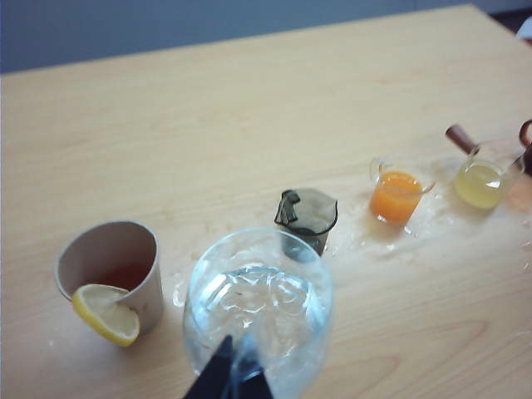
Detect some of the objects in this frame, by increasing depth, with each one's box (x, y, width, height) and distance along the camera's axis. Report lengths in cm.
1. lemon slice: [71, 284, 69, 63], 25.9 cm
2. beige cup: [54, 220, 110, 113], 33.9 cm
3. orange juice glass pitcher: [369, 157, 66, 67], 42.5 cm

